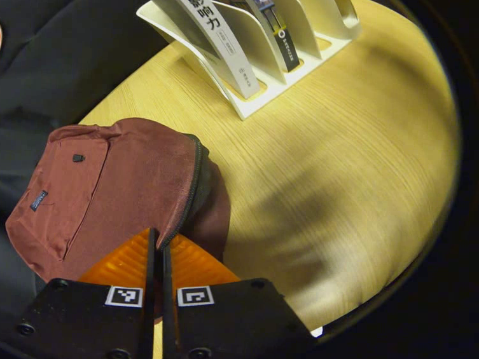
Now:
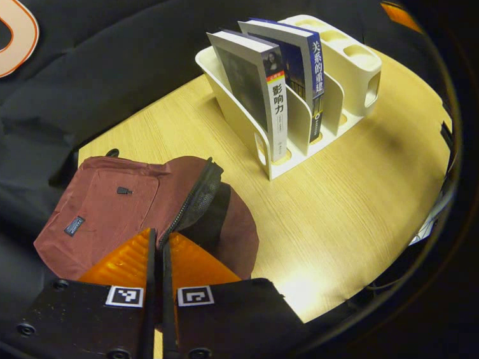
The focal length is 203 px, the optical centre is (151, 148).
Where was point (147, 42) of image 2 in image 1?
[101, 15]
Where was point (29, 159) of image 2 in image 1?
[19, 148]
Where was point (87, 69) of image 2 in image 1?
[51, 52]
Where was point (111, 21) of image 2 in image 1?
[61, 4]
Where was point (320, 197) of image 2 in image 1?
[315, 132]
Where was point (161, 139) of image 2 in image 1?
[133, 104]
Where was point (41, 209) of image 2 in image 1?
hidden
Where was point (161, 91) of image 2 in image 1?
[133, 62]
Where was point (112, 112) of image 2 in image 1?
[88, 90]
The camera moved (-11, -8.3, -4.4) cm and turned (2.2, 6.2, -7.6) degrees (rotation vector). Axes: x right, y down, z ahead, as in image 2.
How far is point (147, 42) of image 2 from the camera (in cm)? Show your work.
Match in image 1: (101, 15)
Lens distortion: too large to triangulate
Depth by eye ≈ 45.1 cm
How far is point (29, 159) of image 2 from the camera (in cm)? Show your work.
Match in image 1: (19, 148)
Lens distortion: too large to triangulate
Depth by eye ≈ 59.8 cm
